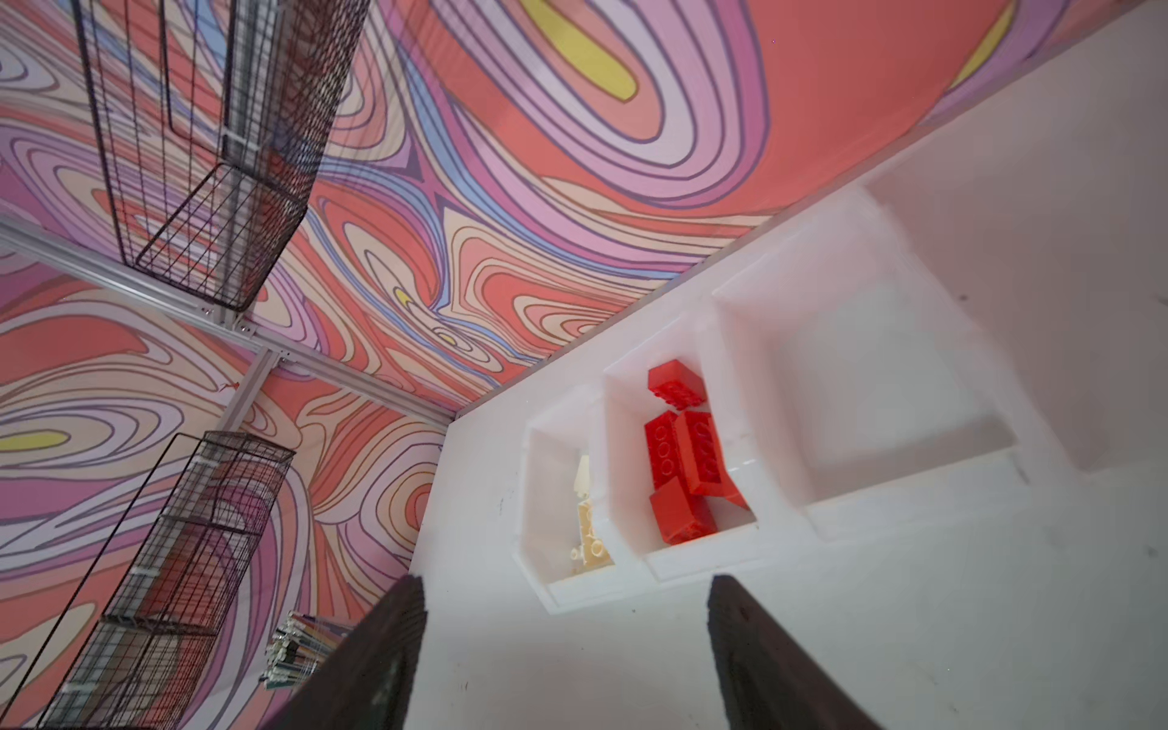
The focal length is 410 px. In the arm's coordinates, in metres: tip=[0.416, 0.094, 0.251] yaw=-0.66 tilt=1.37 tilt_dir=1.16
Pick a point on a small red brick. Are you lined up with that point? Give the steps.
Small red brick: pixel (675, 384)
Going straight down, the gripper lands at: (922, 700)
Offset right in the image ≈ -0.058 m
Offset up in the image ≈ 0.209 m
Image right, in the arm's axes = (cos(yaw), sin(yaw)) = (cos(-0.66), sin(-0.66)) = (0.790, -0.613)
Image up, in the arm's axes = (-sin(yaw), cos(yaw)) = (0.613, 0.790)
Move = offset right × image right + offset up × image up = -0.058 × (0.790, -0.613) + 0.209 × (0.613, 0.790) = (0.082, 0.201) m
New position = tip + move = (0.416, 0.094) + (0.082, 0.201) = (0.498, 0.295) m
Length of the move = √(0.082² + 0.201²) = 0.217 m
Lined up (within 0.02 m)? 0.217 ≥ 0.02, so no
